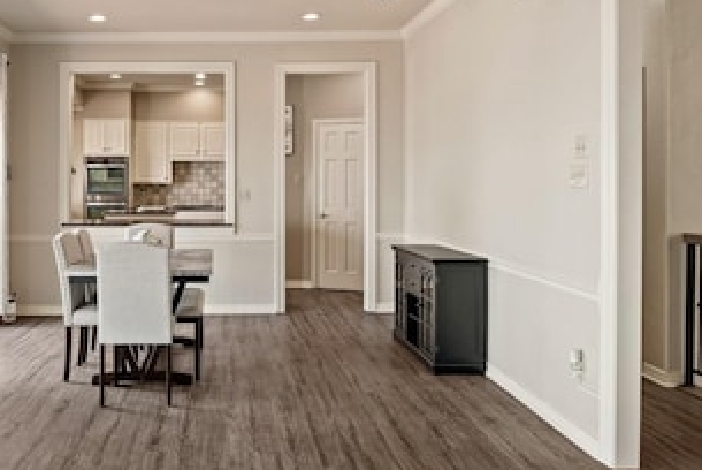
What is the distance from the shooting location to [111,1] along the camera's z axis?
5335mm

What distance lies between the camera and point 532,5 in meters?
4.24

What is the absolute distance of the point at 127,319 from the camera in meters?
3.93

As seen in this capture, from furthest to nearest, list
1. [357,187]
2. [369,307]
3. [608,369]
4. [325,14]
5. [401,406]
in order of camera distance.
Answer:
[357,187] → [369,307] → [325,14] → [401,406] → [608,369]

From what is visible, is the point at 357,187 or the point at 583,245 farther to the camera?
the point at 357,187

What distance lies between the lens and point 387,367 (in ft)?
17.0

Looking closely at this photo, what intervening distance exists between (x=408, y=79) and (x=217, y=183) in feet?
11.7

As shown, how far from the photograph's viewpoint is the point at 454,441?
376 centimetres

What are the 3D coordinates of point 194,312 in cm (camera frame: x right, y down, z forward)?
(-111, 53, 456)

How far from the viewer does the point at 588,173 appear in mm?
3644

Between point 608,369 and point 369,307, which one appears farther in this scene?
point 369,307

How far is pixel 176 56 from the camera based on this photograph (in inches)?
260

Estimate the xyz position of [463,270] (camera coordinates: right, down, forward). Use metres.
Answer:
(0.77, 0.24, 5.09)

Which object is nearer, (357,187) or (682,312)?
(682,312)

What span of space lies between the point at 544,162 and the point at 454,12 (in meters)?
2.08

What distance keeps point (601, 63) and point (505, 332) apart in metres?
2.01

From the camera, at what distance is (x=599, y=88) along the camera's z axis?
3525 mm

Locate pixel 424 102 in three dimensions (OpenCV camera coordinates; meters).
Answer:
(0.66, -1.29, 6.54)

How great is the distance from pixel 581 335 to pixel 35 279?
5.21 m

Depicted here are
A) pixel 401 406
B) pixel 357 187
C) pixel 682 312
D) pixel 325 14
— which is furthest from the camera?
pixel 357 187

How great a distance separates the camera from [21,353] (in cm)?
506

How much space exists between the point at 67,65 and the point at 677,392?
19.6 ft

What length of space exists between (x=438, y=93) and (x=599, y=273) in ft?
9.63
